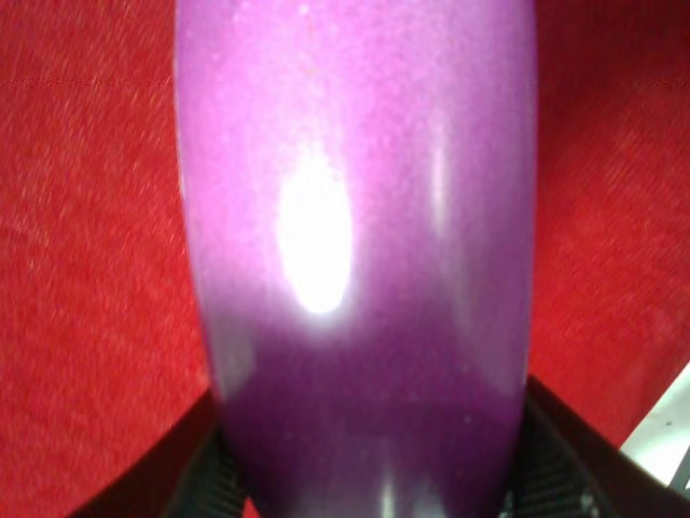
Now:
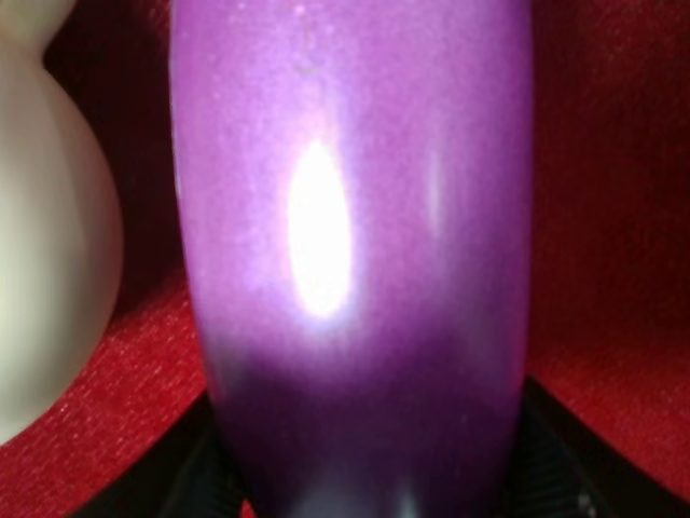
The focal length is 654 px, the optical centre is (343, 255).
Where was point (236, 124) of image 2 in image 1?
moved
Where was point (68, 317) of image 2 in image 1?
out of view
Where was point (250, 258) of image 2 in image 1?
moved
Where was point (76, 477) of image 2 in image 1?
out of view
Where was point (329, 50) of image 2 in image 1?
moved
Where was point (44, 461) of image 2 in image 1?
out of view
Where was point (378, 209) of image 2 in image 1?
moved
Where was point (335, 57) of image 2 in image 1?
moved
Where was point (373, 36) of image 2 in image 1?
moved
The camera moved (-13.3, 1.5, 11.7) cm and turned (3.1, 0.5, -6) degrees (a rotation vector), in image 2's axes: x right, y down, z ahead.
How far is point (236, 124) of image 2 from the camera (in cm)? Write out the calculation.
Same point in image 1: it moved, so can't triangulate
Estimated depth: about 7.4 cm
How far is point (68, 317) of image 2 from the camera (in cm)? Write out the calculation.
Same point in image 1: out of view, so can't triangulate
Estimated depth: about 11.4 cm
